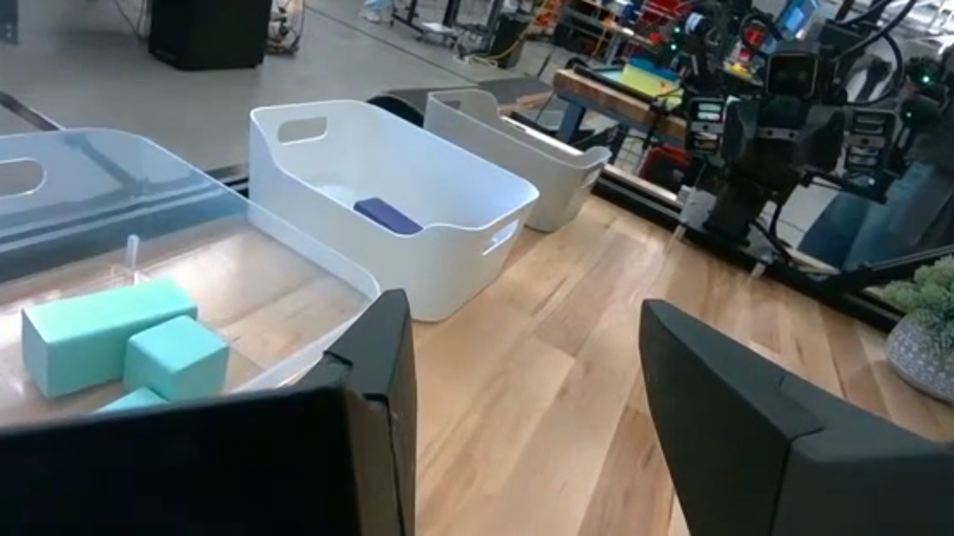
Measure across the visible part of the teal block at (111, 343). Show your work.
Actual span ≈ 3.9 cm
Edge pixels: (99, 293), (120, 377)
Span in pixels = √((120 - 99)² + (377 - 293)²) = 87 px
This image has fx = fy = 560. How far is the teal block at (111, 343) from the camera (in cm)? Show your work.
Depth = focal length × actual span / span in pixels = 560 × 3.9 / 87 = 25.1 cm
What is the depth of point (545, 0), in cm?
402.9
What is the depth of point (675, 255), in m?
0.66
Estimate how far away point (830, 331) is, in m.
0.62
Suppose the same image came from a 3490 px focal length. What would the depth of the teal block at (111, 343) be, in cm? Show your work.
Depth = focal length × actual span / span in pixels = 3490 × 3.9 / 87 = 156.4 cm
